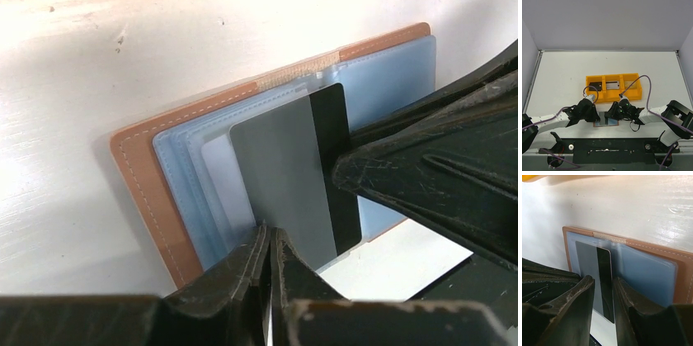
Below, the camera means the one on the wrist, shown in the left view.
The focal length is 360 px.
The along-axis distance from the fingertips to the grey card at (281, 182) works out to 0.7 in.
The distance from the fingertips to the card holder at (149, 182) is 2.0 in.
